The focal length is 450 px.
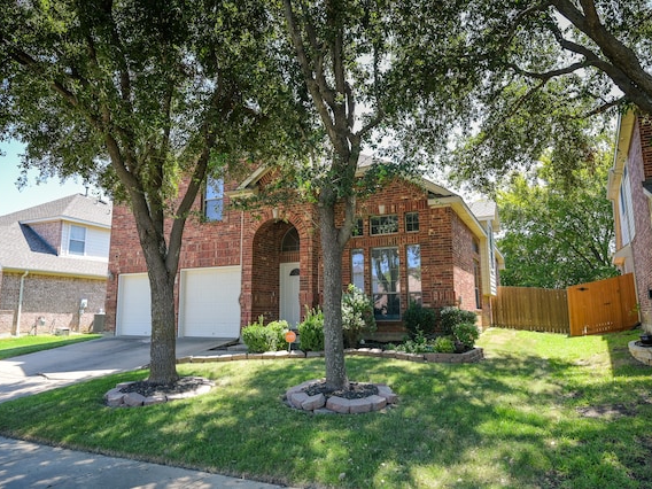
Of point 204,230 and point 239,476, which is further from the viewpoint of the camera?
point 204,230

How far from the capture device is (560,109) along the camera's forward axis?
9841 millimetres

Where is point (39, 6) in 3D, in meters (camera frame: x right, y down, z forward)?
(-4.46, -3.71, 7.05)

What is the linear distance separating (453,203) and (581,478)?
8.85m

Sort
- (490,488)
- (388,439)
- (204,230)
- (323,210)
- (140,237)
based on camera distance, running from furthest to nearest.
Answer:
(204,230)
(140,237)
(323,210)
(388,439)
(490,488)

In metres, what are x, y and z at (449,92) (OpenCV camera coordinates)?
(2.53, -3.11, 9.17)

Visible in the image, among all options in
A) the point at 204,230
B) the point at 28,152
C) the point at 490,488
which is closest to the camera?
the point at 490,488

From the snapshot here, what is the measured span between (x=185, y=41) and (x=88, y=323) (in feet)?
60.1

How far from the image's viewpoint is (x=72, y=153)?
29.5 feet

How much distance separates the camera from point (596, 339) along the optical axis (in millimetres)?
13599

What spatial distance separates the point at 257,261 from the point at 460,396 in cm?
857

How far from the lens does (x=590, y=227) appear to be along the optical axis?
28.8 m

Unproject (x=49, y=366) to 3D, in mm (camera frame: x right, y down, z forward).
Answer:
(-6466, 2863, 10615)

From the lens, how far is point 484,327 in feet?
56.6

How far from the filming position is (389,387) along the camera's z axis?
686cm

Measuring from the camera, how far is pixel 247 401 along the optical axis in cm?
646

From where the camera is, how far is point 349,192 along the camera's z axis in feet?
20.9

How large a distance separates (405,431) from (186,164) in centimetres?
692

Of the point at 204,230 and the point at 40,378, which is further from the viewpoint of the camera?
the point at 204,230

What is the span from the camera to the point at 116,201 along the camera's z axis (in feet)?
32.9

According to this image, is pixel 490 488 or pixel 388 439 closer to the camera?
pixel 490 488

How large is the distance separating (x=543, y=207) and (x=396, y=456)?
28555 mm

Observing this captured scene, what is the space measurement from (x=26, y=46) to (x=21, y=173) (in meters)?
3.35
